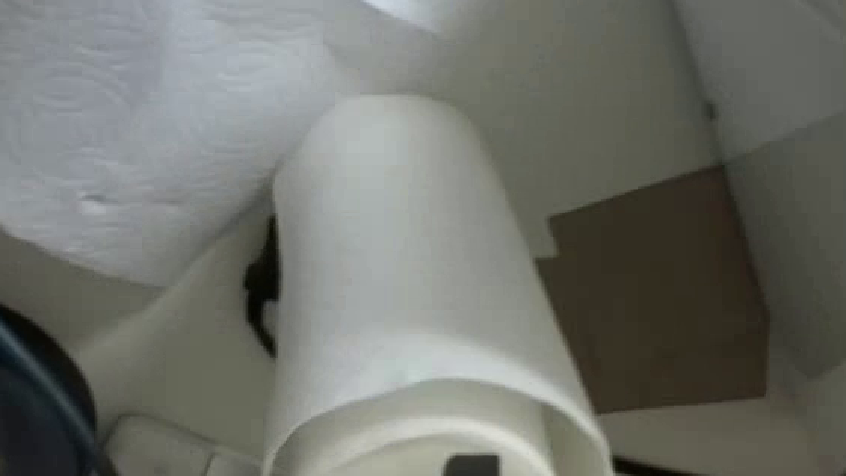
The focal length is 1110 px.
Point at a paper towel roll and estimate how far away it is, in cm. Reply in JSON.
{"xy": [426, 375], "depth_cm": 29.5}
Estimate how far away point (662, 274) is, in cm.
58.0
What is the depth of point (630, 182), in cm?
55.7
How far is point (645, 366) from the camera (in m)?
0.611
